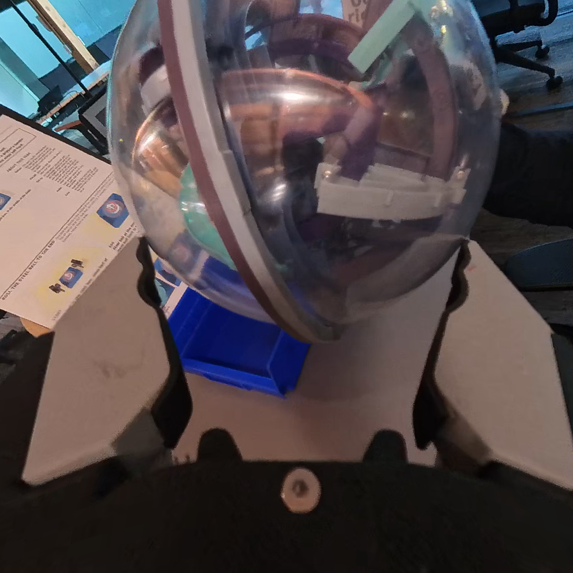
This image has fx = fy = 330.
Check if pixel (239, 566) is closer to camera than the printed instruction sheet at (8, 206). yes
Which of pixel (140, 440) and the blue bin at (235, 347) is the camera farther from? the blue bin at (235, 347)
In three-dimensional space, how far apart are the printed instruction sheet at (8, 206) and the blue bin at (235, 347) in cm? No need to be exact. 41 centimeters
